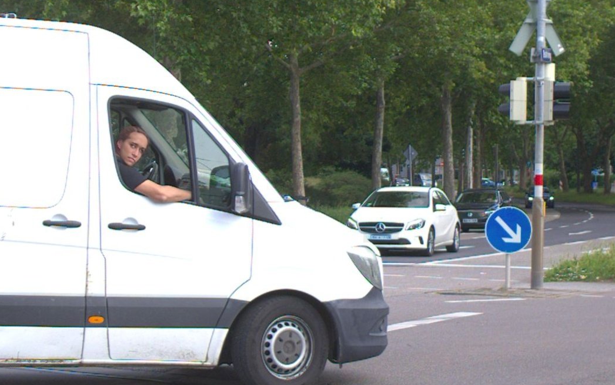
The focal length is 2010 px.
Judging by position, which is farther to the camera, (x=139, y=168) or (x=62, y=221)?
(x=139, y=168)

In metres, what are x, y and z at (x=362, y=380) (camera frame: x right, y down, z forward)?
(0.40, 1.36, 14.73)

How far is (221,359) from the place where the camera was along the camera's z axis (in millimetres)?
13508

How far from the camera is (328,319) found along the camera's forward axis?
13.8 metres

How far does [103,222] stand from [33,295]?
66 centimetres

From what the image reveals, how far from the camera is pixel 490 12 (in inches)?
2796

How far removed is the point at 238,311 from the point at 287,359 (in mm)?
513

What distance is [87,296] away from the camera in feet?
43.5

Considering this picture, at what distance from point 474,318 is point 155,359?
781cm

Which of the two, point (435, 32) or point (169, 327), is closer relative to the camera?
point (169, 327)

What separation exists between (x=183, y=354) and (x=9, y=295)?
4.12ft

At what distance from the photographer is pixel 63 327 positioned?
42.2 feet

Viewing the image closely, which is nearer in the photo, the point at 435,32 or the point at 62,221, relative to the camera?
the point at 62,221

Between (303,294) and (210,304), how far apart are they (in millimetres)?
682

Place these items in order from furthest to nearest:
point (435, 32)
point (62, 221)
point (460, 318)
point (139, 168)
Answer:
point (435, 32)
point (460, 318)
point (139, 168)
point (62, 221)

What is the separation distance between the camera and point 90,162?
13307mm

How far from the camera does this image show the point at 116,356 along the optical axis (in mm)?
13337

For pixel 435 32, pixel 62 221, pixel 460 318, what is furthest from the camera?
pixel 435 32

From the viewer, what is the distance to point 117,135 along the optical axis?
13468 mm

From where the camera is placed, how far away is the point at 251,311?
13.6 m

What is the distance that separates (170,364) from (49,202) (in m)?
1.36

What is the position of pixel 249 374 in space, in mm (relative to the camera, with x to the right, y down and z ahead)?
(-395, 1224, 13676)

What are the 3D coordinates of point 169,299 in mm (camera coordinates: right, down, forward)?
(-923, 712, 13432)
